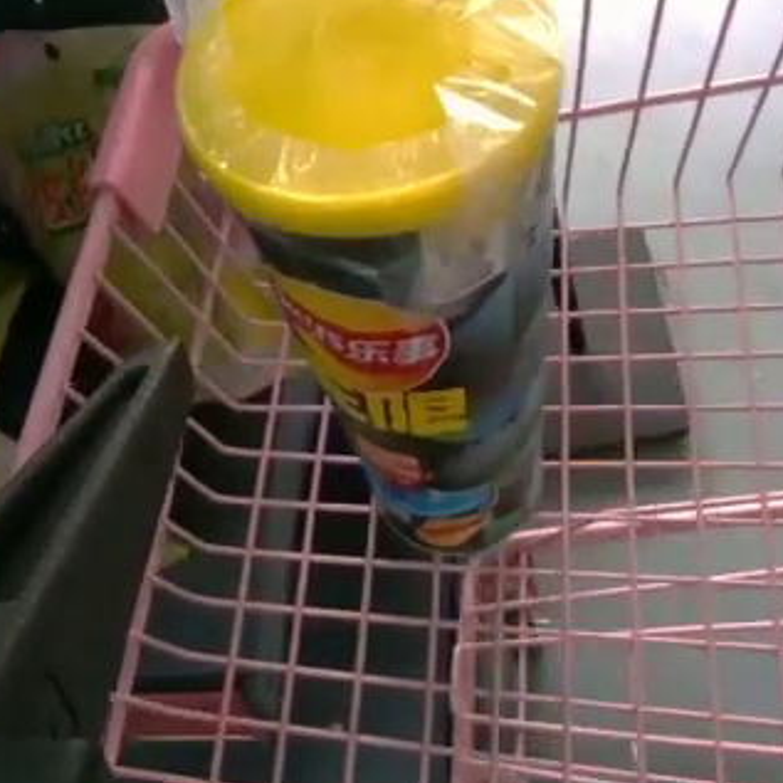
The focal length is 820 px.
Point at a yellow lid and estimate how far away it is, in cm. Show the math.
Pixel: (371, 62)
Endpoints: (179, 93), (556, 93)
Size in the image = 556 - 179 = 377 px
Real size ≈ 6.5 cm
Depth = focal length · real size / size in the image = 820 · 6.5 / 377 = 14.1 cm
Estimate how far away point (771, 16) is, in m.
1.22
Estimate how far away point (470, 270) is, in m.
0.15
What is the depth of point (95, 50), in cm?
36.1
